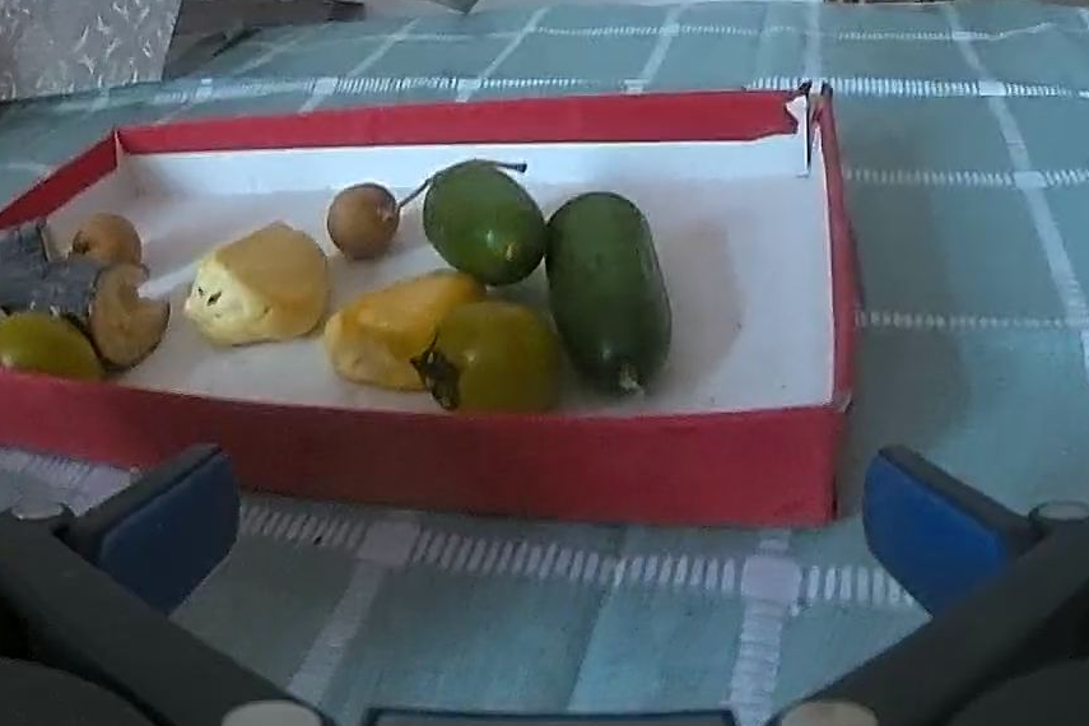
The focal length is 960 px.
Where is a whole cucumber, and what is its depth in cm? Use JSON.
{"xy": [610, 297], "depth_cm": 25.0}
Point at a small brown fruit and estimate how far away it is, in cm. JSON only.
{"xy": [362, 223], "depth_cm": 32.9}
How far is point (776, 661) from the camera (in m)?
0.173
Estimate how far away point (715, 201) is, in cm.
34.3
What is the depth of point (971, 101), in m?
0.423
